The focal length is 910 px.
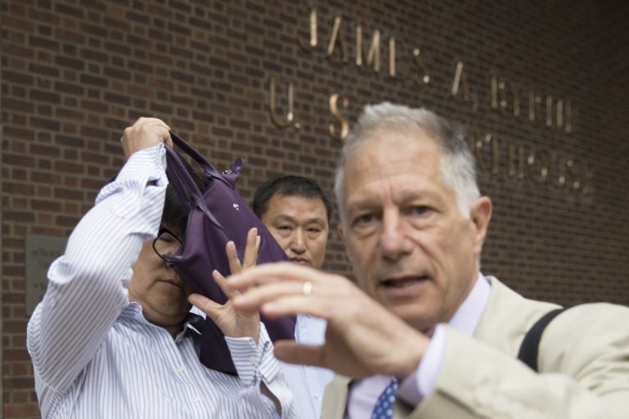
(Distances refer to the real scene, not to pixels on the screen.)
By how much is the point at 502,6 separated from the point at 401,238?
7878mm

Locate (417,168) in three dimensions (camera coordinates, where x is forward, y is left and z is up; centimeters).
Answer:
(191, -21, 9)

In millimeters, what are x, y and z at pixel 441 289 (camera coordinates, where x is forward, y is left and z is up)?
(1890, -264, -165)

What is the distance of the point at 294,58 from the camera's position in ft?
22.4

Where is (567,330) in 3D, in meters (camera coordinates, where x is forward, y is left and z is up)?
(1.70, -0.47, -0.22)

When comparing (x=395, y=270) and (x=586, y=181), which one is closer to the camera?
(x=395, y=270)

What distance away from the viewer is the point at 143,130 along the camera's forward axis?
9.28 feet

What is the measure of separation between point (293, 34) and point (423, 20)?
183 centimetres

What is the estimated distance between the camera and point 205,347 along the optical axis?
2791mm

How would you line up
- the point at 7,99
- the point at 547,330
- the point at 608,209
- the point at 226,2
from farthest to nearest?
1. the point at 608,209
2. the point at 226,2
3. the point at 7,99
4. the point at 547,330

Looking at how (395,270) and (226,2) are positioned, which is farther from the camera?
(226,2)

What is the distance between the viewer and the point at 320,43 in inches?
279

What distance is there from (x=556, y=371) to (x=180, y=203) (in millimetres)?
1579

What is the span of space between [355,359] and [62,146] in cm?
412

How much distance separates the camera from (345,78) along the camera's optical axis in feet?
24.0

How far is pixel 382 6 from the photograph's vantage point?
7738 millimetres

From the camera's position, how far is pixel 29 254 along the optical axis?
501cm

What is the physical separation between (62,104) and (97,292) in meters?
3.05

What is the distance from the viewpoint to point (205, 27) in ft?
20.2

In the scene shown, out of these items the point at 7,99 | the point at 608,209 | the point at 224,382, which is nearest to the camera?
the point at 224,382

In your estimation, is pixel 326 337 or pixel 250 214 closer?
pixel 326 337

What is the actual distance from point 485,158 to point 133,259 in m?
6.56

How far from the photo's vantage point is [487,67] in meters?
8.94
